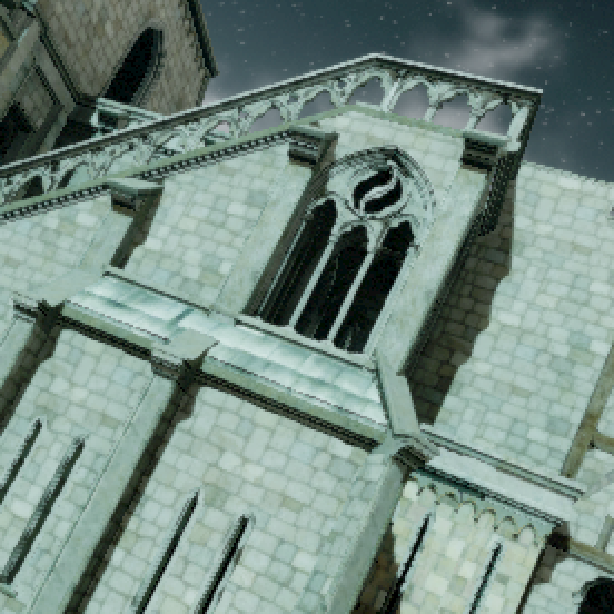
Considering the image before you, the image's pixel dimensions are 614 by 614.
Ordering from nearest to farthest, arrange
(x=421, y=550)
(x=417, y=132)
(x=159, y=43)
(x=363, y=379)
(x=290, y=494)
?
(x=290, y=494) → (x=363, y=379) → (x=421, y=550) → (x=417, y=132) → (x=159, y=43)

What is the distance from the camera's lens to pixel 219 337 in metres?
13.4

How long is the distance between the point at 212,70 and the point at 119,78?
3886 millimetres

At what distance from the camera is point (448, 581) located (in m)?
13.9

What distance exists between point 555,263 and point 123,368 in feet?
32.7

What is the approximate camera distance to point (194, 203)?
15720mm

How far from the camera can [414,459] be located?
1163 cm

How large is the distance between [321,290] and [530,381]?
21.7ft

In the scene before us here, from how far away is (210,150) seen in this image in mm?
16028

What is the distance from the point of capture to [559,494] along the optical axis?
14325 mm

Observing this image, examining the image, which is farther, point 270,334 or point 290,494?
point 270,334

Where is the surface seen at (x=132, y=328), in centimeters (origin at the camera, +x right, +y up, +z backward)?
(-328, -42, -1314)

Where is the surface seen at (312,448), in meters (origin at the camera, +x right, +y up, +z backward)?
(0.08, -2.44, -12.06)

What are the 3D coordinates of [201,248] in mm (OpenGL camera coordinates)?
(-2261, 1166, -15223)

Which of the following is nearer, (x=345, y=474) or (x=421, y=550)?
(x=345, y=474)

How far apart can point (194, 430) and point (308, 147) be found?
20.6ft

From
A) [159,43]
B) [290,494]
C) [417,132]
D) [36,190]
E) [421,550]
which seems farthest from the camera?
[159,43]

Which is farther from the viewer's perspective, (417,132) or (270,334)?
(417,132)

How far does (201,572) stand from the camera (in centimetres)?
1125

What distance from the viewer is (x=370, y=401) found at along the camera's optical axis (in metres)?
12.5

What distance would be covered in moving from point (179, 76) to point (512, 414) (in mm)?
16633

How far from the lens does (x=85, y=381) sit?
13.0 m

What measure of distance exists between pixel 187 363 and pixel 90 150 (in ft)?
22.5
